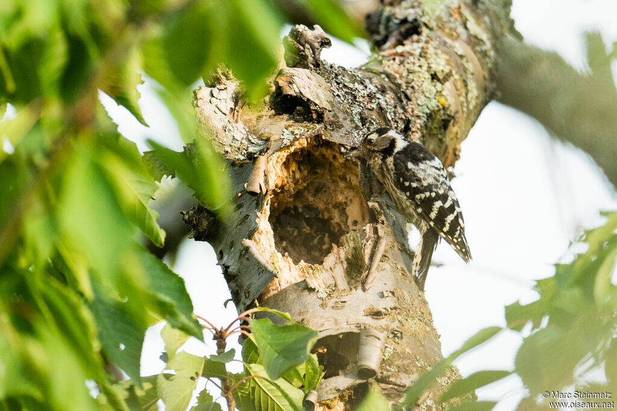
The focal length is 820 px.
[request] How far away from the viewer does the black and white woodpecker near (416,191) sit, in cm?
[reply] That's 66 cm.
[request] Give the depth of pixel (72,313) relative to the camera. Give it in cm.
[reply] Approximately 30 cm.
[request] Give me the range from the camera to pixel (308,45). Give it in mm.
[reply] The camera is 532 mm from pixel (308,45).
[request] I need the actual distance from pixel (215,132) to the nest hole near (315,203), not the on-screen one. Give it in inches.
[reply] My estimate is 4 in.
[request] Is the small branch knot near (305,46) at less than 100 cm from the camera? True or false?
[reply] True
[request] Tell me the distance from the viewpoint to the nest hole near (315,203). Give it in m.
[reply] Roughly 0.54 m from the viewpoint.
